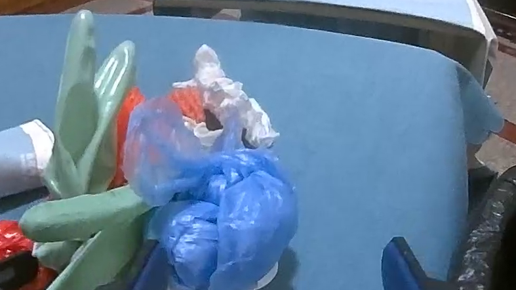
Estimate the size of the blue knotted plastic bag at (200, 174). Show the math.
True size ~ 8.8 cm
Endpoints: (159, 99), (258, 280)
Size in pixels = sqrt((258 - 159)**2 + (280 - 99)**2) = 206 px
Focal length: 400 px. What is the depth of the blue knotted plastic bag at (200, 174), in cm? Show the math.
Depth = focal length * true size / size in pixels = 400 * 8.8 / 206 = 17.1 cm
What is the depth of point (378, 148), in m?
0.308
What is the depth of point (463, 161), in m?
0.303
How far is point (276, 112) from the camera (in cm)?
35.3
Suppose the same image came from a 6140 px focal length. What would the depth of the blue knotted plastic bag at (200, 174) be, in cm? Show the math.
Depth = focal length * true size / size in pixels = 6140 * 8.8 / 206 = 262.3 cm
